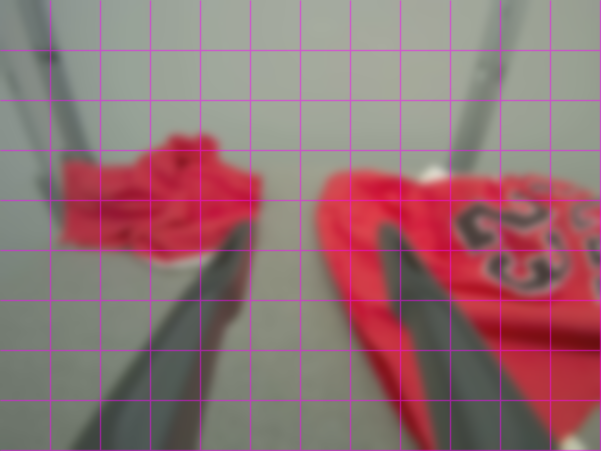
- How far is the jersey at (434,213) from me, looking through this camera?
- about 12.5 inches
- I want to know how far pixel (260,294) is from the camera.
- about 9.9 inches
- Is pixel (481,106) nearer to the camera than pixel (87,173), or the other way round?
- pixel (87,173)
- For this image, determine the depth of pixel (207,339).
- about 2.8 inches
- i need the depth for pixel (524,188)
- about 11.0 inches
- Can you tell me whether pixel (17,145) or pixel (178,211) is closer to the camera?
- pixel (178,211)
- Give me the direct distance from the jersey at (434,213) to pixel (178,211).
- about 10.2 inches
